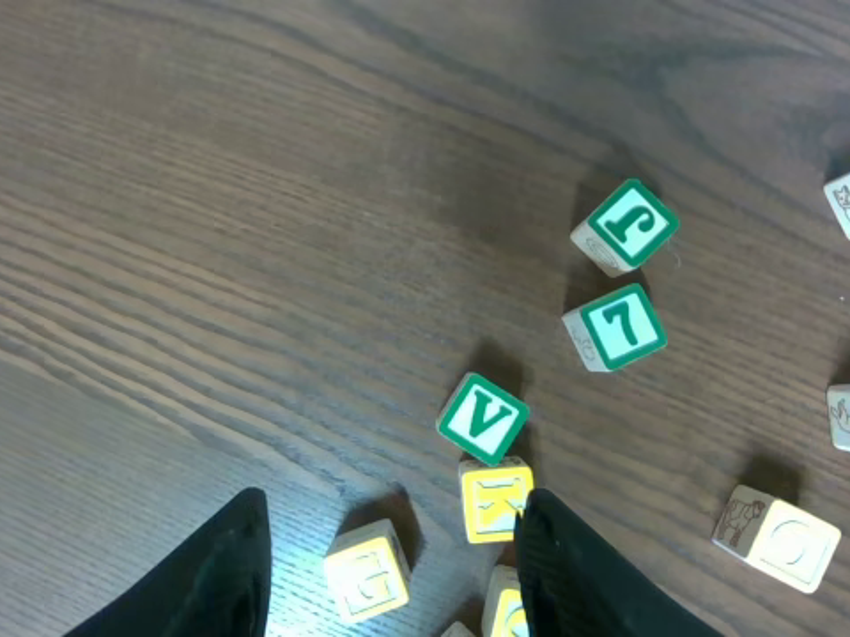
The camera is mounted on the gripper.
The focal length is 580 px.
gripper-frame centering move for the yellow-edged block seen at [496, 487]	Right by 4.7 cm / down by 10.0 cm.
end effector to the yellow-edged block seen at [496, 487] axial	11.8 cm.
